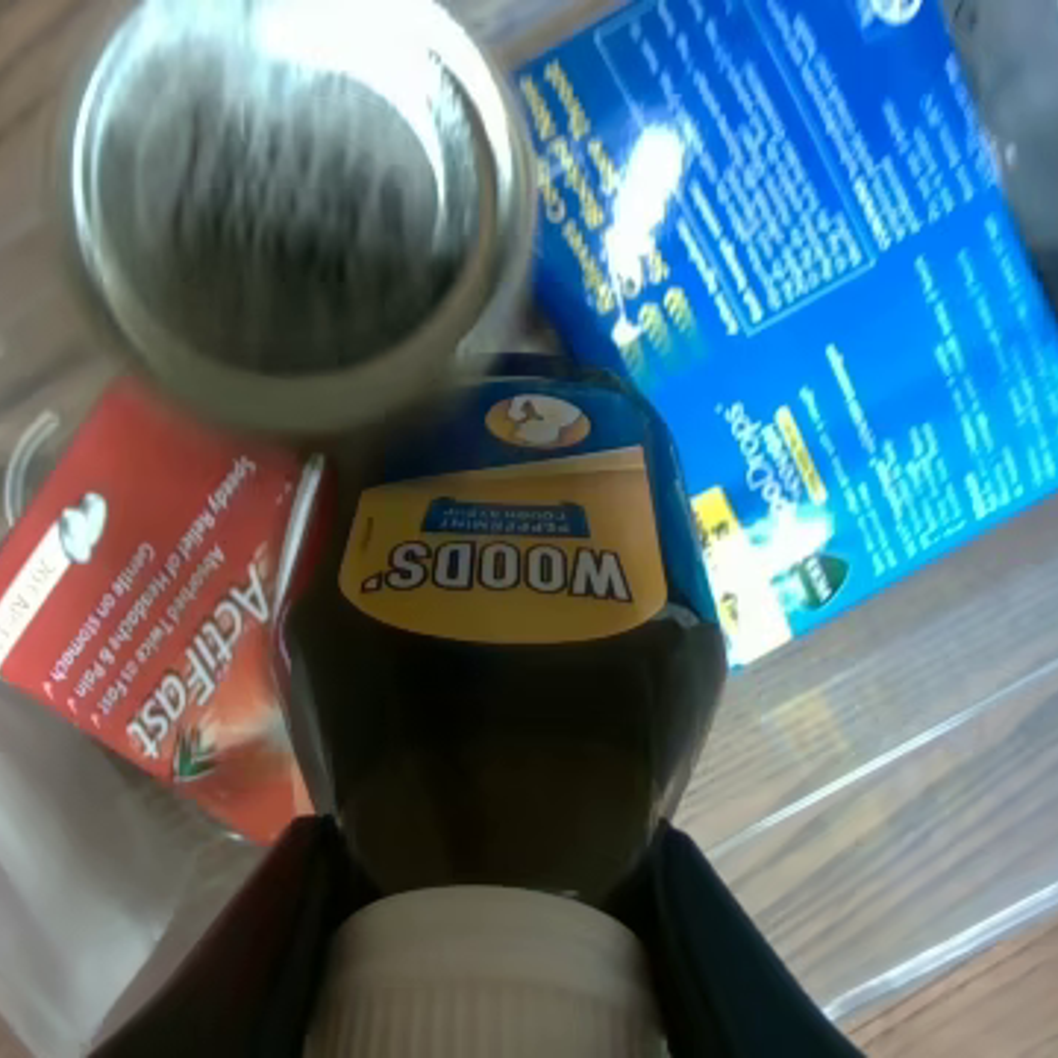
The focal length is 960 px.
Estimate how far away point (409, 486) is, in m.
0.105
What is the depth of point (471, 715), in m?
0.082
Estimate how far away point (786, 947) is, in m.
0.238
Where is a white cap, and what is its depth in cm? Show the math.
Location: (489, 971)
Endpoints: (327, 972), (645, 972)
Span in the image = 645 - 327 = 318 px
True span ≈ 2.4 cm
Depth = focal length × true span / span in the image = 960 × 2.4 / 318 = 7.2 cm
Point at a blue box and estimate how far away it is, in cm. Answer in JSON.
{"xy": [783, 260], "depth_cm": 15.3}
